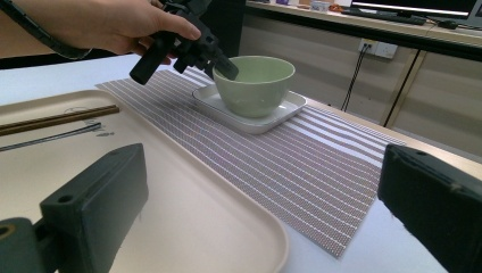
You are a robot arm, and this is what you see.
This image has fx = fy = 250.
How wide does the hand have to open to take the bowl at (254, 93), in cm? approximately 10.2 cm
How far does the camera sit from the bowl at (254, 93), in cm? approximately 32.9 cm
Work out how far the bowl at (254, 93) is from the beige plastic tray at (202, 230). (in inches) approximately 7.5 in
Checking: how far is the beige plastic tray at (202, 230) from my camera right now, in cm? approximately 20.1 cm
